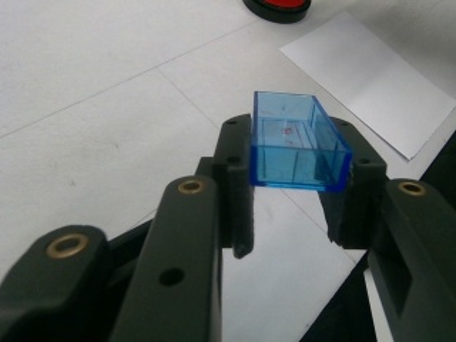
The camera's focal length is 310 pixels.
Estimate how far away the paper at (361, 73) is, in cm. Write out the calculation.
Real span ≈ 14.5 cm
Edges: (312, 33), (434, 132)
Span in pixels = √((434 − 312)² + (132 − 33)²) = 157 px
Distance from the camera = focal length × real span ÷ span in pixels = 310 × 14.5 ÷ 157 = 28.6 cm
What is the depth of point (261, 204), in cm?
19.7
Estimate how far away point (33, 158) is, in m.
0.177
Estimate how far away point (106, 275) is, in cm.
6.1
